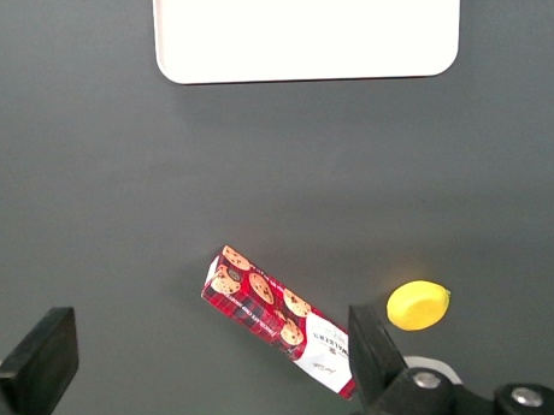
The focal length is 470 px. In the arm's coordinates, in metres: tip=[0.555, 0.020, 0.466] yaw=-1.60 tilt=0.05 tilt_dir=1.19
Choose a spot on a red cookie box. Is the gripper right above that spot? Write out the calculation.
Red cookie box: at (277, 320)
Going straight down, the gripper lands at: (248, 145)
Gap right in the picture: about 0.037 m
Gap up in the picture: about -0.209 m
Picture right, in the arm's axes = (cos(yaw), sin(yaw)) = (cos(-1.60), sin(-1.60)) = (-0.029, -1.000)
Picture up, in the arm's axes = (-sin(yaw), cos(yaw)) = (1.000, -0.029)
Move = gap right * picture right + gap up * picture up = 0.037 * (-0.029, -1.000) + (-0.209) * (1.000, -0.029) = (-0.210, -0.031) m
New position = tip + move = (0.555, 0.020) + (-0.210, -0.031) = (0.345, -0.011) m
Distance to move = sqrt((-0.210)^2 + (-0.031)^2) = 0.212 m
Lined up (within 0.02 m)? 0.212 >= 0.02, so no
